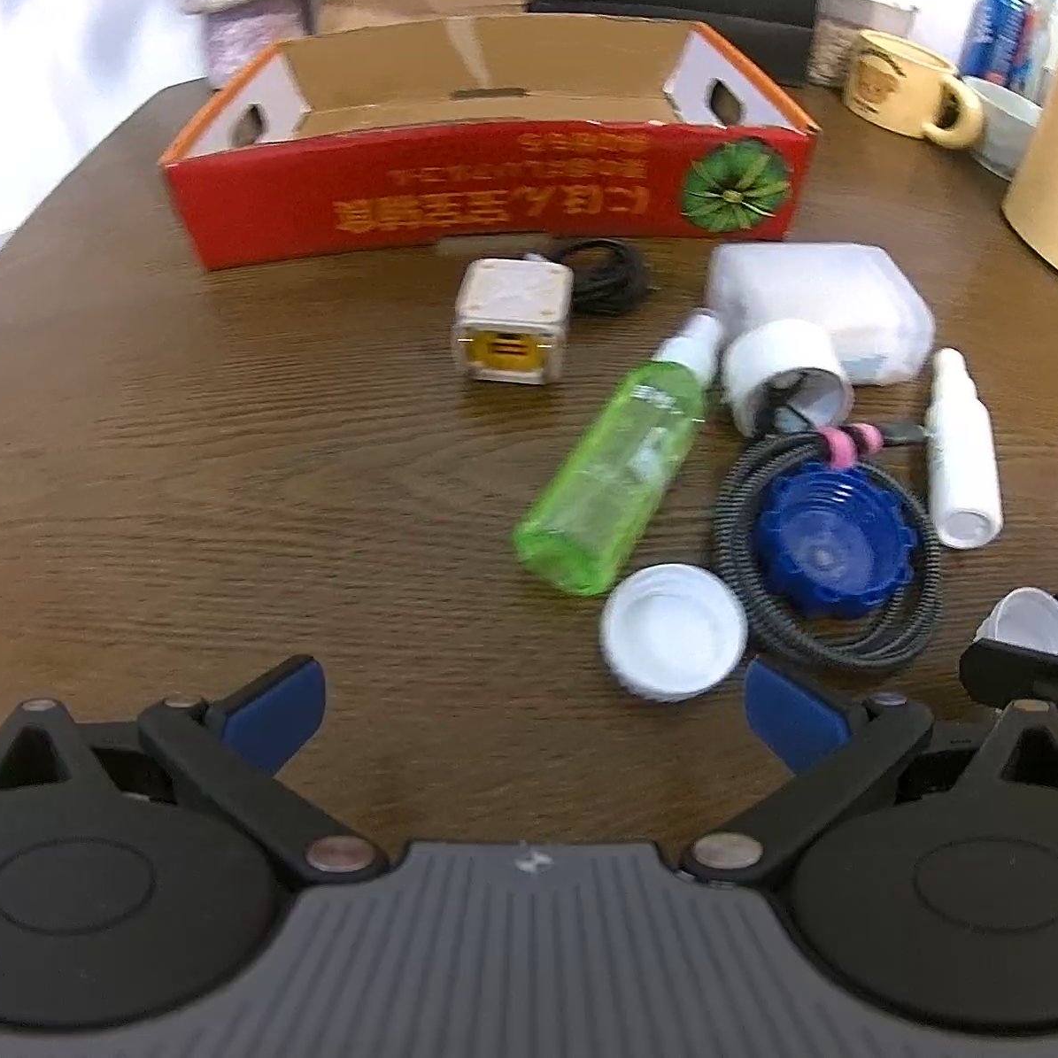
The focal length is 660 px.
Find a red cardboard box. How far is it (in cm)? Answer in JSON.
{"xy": [488, 191], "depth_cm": 29.6}
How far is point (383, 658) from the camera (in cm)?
19.8
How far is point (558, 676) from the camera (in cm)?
19.5
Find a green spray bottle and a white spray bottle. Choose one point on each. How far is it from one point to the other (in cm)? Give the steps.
Green spray bottle: at (621, 474), depth ≈ 20.0 cm
White spray bottle: at (961, 461), depth ≈ 21.3 cm
Offset across the image ≈ 13.5 cm
Depth offset = 21.3 − 20.0 = 1.3 cm
Straight-line distance = √(offset across the image² + depth offset²) = √(13.5² + 1.3²) = 13.6 cm
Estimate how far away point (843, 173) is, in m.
0.393
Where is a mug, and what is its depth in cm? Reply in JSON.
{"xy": [904, 85], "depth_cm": 42.0}
